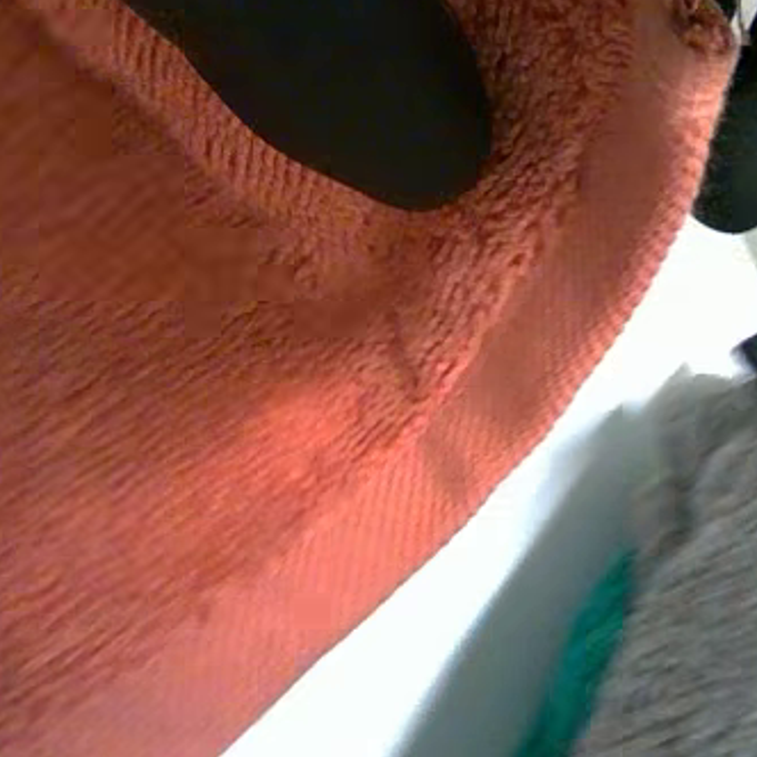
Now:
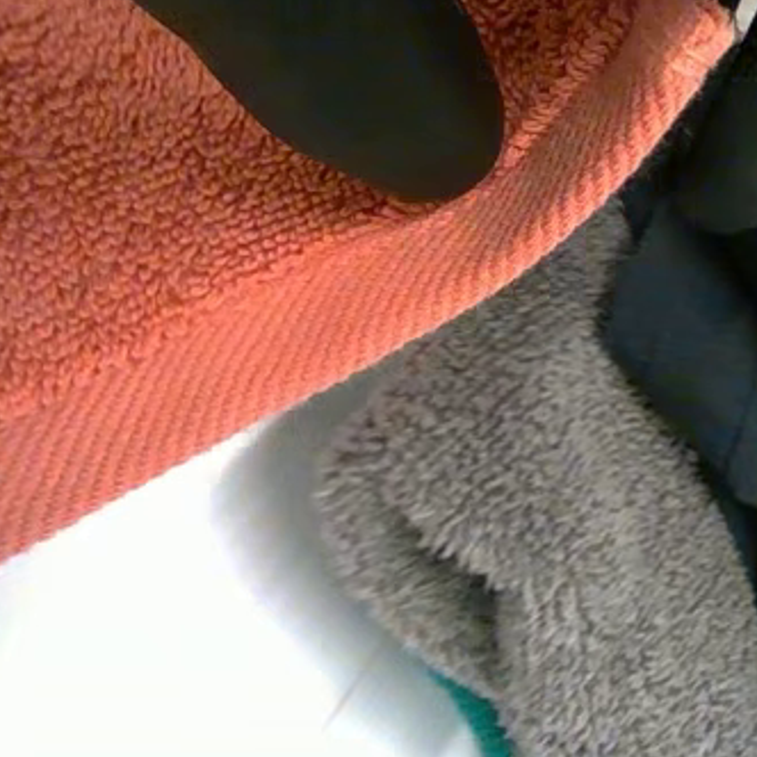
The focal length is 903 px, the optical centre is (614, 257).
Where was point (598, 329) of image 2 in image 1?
out of view
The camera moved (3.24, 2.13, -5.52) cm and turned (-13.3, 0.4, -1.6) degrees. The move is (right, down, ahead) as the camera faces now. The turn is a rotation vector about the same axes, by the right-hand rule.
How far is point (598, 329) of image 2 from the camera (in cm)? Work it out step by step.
Same point in image 1: out of view, so can't triangulate
Estimated depth ≈ 18.2 cm
